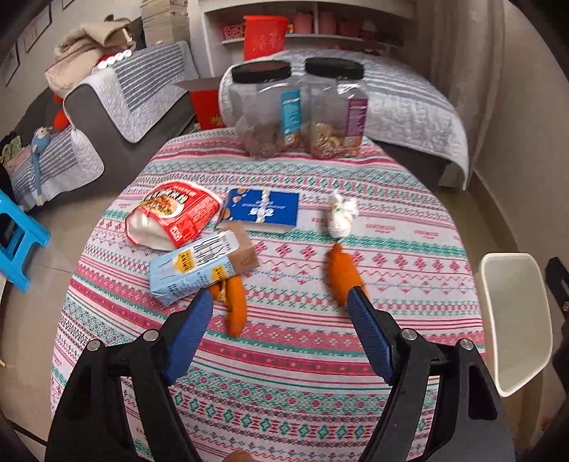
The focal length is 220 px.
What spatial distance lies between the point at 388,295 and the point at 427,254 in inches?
3.38

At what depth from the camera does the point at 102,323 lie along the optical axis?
0.663ft

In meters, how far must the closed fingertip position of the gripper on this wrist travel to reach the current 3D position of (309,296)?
0.102

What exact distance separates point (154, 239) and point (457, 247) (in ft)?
1.350

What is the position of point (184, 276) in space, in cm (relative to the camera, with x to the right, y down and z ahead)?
(-9.5, 4.1, 19.9)

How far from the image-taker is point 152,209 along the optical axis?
0.228 meters

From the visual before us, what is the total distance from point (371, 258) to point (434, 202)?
167 millimetres

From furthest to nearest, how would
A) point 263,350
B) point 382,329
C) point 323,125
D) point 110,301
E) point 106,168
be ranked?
1. point 106,168
2. point 323,125
3. point 110,301
4. point 263,350
5. point 382,329

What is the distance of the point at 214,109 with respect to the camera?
0.709 meters

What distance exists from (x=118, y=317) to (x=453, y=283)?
0.427m

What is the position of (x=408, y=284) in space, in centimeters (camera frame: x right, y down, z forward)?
(14.8, 5.7, 21.8)

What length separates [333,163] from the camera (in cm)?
34.3

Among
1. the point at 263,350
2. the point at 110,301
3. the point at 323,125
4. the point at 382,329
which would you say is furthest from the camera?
the point at 323,125

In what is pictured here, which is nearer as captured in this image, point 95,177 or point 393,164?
point 393,164

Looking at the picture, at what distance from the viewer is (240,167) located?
1.145ft

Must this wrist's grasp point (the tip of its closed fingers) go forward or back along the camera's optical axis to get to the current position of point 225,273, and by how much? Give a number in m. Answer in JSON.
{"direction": "forward", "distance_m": 0.080}

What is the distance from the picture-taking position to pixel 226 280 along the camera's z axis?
0.219m

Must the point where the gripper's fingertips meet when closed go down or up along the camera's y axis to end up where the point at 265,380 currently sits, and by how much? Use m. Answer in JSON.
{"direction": "down", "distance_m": 0.103}

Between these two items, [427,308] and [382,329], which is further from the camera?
[427,308]

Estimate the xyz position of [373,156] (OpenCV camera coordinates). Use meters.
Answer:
(0.163, -0.136, 0.340)

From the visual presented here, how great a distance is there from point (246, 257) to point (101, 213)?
893mm

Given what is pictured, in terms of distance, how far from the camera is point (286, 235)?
270 millimetres

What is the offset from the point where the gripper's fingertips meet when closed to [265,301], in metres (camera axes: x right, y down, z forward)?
(-0.016, 0.035, 0.093)

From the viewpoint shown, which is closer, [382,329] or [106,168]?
[382,329]

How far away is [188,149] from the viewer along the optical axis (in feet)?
1.285

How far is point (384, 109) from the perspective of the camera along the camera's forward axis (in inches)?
13.45

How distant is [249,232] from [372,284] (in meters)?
0.160
